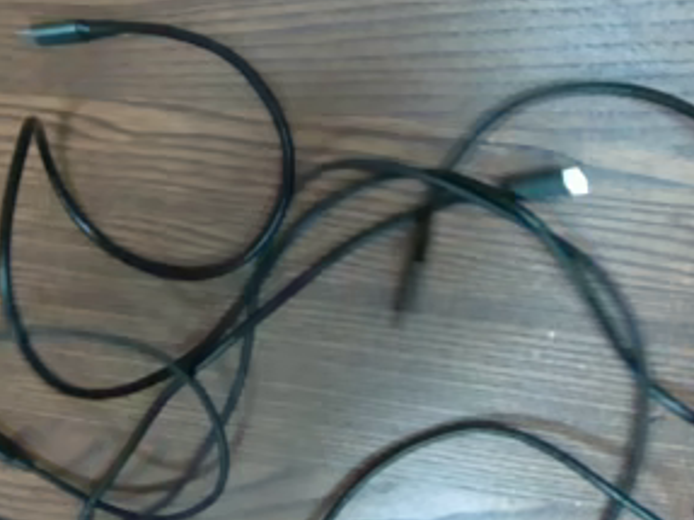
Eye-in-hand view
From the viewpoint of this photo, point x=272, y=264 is fourteen inches away.
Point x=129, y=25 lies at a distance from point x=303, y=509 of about nine inches.
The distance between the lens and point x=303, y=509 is fifteen inches.
